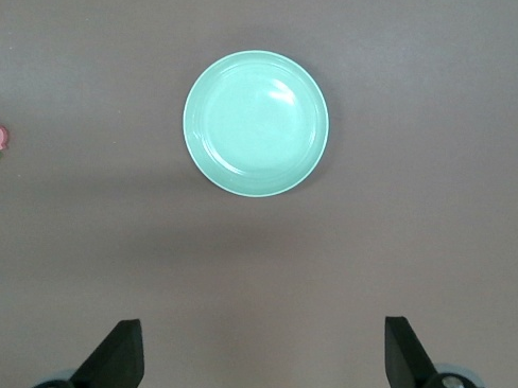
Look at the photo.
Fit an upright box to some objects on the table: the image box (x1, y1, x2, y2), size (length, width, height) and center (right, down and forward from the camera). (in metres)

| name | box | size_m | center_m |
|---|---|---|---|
| turquoise plate | [184, 51, 328, 197] | [0.193, 0.193, 0.016] | [-0.003, -0.095, 0.570] |

